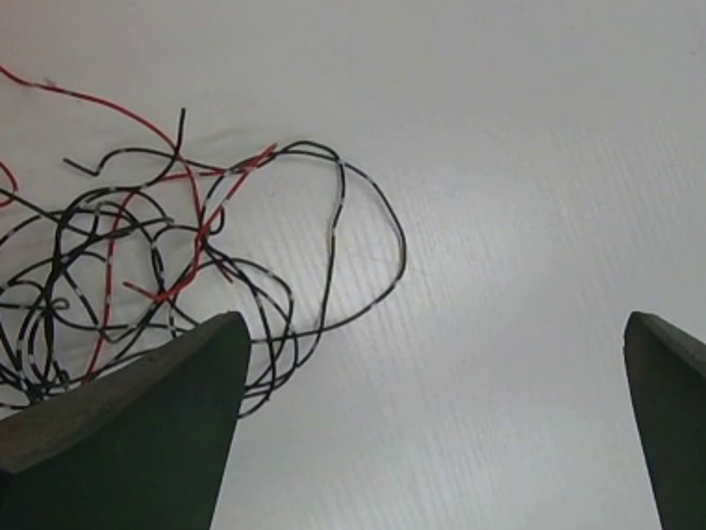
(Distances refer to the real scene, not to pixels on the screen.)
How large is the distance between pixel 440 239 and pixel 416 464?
93 mm

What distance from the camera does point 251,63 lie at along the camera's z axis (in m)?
0.293

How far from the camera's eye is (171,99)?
28.5 cm

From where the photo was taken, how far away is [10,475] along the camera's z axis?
76mm

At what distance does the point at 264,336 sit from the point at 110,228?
69 millimetres

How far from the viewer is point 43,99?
0.275 meters

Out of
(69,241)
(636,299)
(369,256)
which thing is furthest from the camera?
(636,299)

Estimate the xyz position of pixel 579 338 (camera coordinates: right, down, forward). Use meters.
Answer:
(0.102, 0.033, 0.320)

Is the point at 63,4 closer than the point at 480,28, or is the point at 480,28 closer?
the point at 63,4

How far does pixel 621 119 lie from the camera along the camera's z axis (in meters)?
0.331

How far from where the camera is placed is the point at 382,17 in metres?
0.306

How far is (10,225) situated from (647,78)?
0.281 m

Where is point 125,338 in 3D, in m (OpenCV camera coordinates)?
(-0.082, 0.026, 0.276)

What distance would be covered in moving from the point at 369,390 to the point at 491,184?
0.102 m

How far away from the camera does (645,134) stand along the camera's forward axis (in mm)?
334

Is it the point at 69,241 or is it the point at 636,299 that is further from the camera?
the point at 636,299

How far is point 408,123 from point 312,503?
0.520ft

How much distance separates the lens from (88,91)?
0.279m

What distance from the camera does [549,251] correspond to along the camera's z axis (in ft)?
1.045

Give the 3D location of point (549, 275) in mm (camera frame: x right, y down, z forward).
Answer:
(88, 4, 318)

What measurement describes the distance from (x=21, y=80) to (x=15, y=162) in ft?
0.097

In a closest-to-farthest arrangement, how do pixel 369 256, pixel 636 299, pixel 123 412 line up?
1. pixel 123 412
2. pixel 369 256
3. pixel 636 299

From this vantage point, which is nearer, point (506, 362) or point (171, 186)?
point (171, 186)
